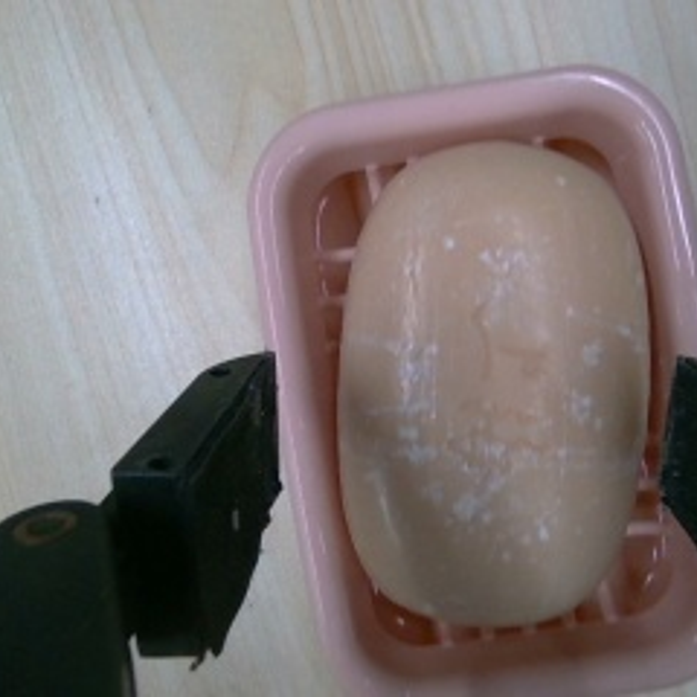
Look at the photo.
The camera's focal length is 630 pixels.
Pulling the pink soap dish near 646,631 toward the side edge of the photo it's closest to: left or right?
right

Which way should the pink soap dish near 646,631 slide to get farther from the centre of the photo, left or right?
right

